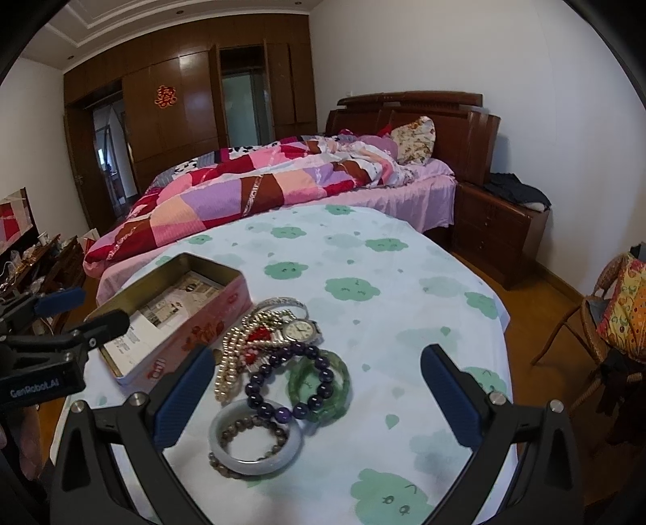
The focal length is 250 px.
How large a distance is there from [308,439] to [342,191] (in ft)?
3.571

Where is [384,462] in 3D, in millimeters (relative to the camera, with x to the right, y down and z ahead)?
(50, 136, 137)

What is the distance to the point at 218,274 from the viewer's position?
33.2 centimetres

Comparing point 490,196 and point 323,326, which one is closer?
point 323,326

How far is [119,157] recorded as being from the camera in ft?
10.196

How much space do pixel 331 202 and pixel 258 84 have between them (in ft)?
10.764

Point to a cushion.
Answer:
(614, 319)

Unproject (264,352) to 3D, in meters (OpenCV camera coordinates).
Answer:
(-0.053, 0.080, 0.244)

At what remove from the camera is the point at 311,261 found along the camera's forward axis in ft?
1.249

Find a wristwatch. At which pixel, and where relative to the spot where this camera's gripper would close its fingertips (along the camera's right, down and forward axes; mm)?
(301, 329), offset (-16, 20, 127)

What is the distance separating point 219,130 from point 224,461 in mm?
3432

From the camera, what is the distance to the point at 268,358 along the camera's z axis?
0.226 m

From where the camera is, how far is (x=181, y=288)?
1.139 ft

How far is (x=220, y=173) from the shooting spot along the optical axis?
1100mm

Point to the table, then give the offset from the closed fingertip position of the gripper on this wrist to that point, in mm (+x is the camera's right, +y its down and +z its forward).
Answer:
[403,290], offset (112, -17, 174)

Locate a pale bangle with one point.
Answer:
(254, 444)

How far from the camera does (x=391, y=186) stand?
46.49 inches

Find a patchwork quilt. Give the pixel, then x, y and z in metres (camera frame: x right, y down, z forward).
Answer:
[262, 181], at (-0.230, -0.406, 0.998)

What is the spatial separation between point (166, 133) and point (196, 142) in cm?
45.1

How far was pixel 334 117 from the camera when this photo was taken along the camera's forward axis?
2.436 meters

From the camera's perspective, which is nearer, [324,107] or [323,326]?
[323,326]

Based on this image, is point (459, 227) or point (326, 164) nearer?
point (326, 164)

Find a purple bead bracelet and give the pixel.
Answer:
[291,384]
